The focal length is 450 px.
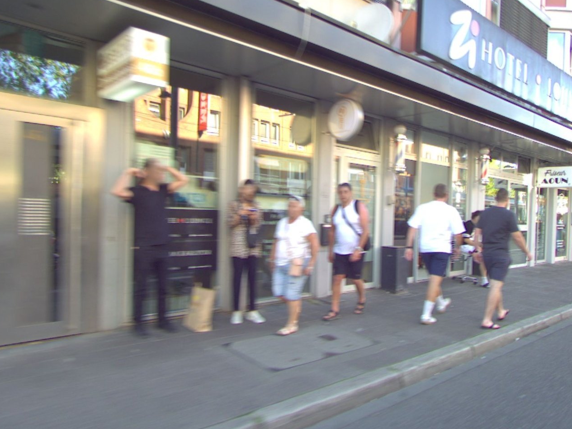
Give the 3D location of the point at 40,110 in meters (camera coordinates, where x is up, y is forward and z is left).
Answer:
(0.95, 4.27, 2.36)

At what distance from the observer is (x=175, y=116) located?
9.78 meters

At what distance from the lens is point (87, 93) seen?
4606 mm

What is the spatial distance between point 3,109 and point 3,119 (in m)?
0.09

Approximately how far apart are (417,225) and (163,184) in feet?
11.3

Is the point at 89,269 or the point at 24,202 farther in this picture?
the point at 89,269

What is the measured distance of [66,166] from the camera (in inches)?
168

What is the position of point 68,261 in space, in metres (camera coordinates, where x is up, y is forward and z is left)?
(-0.45, 4.44, 2.18)

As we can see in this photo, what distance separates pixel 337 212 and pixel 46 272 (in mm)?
3447

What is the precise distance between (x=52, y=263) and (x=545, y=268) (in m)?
11.7

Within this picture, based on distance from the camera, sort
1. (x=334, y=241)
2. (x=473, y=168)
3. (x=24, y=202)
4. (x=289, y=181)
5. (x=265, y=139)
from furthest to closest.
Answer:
(x=473, y=168) → (x=265, y=139) → (x=289, y=181) → (x=334, y=241) → (x=24, y=202)

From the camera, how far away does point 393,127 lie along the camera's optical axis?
8.07 metres

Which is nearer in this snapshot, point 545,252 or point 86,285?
point 86,285

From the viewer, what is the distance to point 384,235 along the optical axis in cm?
799

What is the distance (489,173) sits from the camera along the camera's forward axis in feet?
35.5

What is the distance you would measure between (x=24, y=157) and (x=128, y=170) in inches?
36.8

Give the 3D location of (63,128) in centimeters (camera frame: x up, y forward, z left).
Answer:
(82, 441, 221)

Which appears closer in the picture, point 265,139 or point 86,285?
point 86,285

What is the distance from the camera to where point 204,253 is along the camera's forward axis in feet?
18.4

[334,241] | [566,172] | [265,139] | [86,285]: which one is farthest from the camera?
[566,172]

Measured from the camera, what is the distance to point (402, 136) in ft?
25.7

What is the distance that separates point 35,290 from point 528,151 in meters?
12.1

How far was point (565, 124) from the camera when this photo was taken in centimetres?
1074
